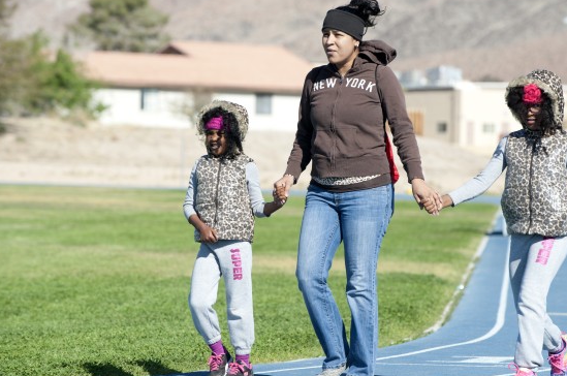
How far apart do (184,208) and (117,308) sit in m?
5.89

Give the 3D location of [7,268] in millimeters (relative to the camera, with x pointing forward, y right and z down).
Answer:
(20227, -4071, 1182)

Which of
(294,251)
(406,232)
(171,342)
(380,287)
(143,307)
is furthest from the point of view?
(406,232)

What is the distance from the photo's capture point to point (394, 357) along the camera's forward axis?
1088 centimetres

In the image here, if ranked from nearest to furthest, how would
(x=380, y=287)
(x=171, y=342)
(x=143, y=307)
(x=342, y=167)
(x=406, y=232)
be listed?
1. (x=342, y=167)
2. (x=171, y=342)
3. (x=143, y=307)
4. (x=380, y=287)
5. (x=406, y=232)

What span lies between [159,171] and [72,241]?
39050mm

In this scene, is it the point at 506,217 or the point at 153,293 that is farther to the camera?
the point at 153,293

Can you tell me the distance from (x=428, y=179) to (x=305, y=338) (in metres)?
52.3

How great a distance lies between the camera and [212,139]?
29.7 ft

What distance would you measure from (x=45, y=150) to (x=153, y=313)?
55646mm

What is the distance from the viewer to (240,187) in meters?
9.01

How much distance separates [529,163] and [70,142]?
6395cm

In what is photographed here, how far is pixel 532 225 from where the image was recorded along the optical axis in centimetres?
849

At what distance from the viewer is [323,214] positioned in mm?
8548

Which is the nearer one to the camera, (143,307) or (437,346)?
(437,346)

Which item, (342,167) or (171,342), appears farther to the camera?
(171,342)

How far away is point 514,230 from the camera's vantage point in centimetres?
857

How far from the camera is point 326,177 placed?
8509mm

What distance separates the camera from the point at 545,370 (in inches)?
387

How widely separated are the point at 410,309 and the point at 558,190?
264 inches

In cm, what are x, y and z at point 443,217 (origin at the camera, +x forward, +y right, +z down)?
(3965, 462, 85)

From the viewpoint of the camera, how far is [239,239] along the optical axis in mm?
8888

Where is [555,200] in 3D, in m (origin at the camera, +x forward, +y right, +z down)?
(8.49, 1.68, 0.08)
